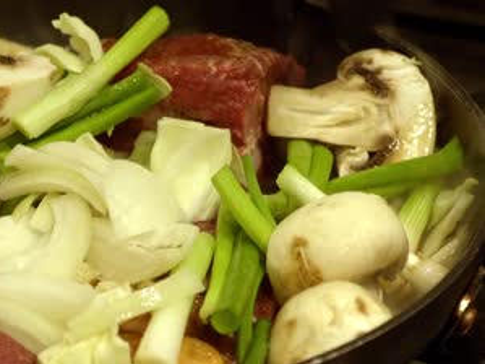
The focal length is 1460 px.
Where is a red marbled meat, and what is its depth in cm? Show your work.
Position in the image: (218, 83)
Edge pixels: (130, 69), (300, 83)
Apparent size = √((300 − 130)² + (83 − 69)²) = 171 px
Physical size ≈ 5.5 cm
Distance = focal length × physical size ÷ apparent size = 1460 × 5.5 ÷ 171 = 47.0 cm
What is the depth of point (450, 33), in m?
0.59
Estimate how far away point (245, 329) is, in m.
0.40
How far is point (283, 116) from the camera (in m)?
0.47
